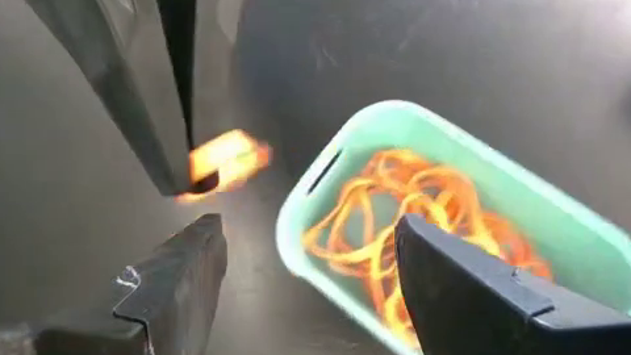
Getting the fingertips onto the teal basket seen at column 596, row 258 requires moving fourteen centimetres to the right, six centimetres down and eight centimetres forward.
